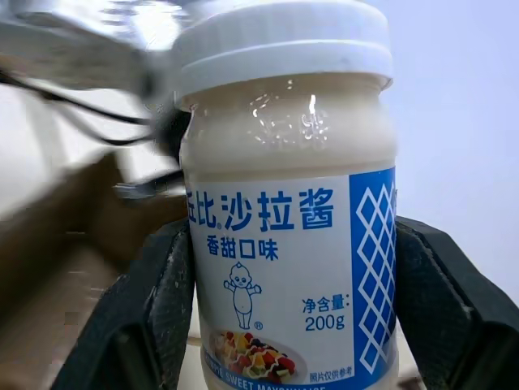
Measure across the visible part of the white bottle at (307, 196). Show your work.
Actual size ≈ 4.8 cm
Edge pixels: (188, 203), (395, 191)
Apparent size = √((395 - 188)² + (203 - 191)²) = 207 px
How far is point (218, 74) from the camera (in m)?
0.063
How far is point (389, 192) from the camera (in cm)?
7.0
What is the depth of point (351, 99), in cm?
6.5
